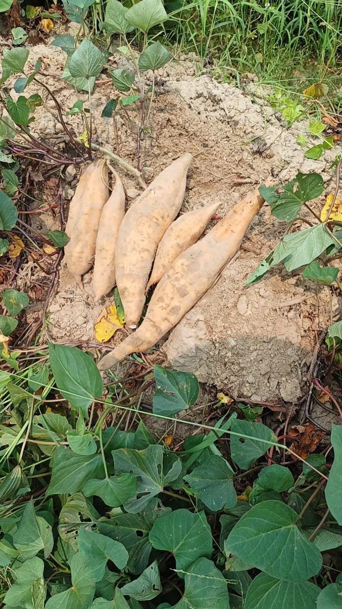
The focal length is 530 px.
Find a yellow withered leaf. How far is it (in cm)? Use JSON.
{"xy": [107, 324], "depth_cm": 79.9}
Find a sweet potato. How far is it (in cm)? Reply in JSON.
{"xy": [187, 279], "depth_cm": 75.0}
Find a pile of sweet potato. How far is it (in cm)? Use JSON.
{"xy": [151, 248], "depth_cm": 78.4}
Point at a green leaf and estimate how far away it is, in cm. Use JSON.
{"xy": [271, 538], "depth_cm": 55.3}
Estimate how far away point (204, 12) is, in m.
0.913
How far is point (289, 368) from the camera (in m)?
0.717
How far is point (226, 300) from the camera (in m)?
0.750
